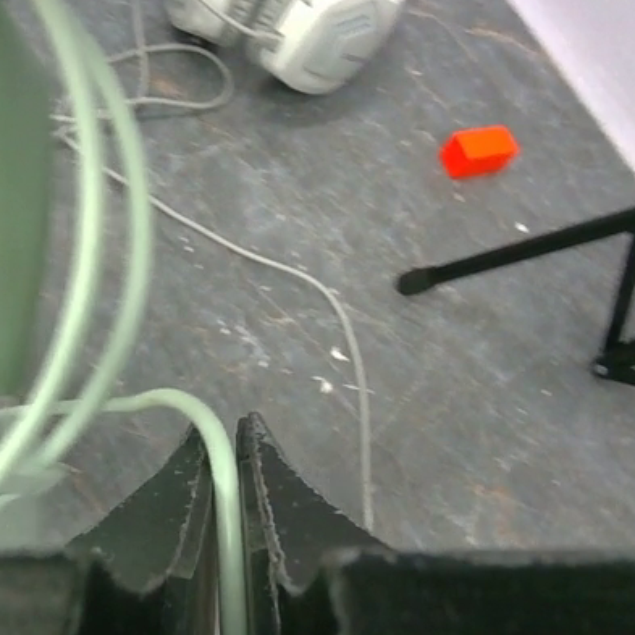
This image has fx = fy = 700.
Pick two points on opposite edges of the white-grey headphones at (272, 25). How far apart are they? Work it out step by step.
Actual size ~ 15.5 cm
Endpoints: (173, 25), (393, 25)
Size in the image = 393 - 173 = 220 px
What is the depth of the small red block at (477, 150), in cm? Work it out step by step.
Actual size ~ 6.1 cm
Endpoints: (440, 156), (518, 145)
Size in the image = sqrt((518 - 440)**2 + (156 - 145)**2) = 79 px
Distance from the camera = focal length * actual size / size in the image = 700 * 6.1 / 79 = 54.1 cm
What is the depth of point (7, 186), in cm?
17.4
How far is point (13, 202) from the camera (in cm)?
17.6
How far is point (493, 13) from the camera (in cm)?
63.8
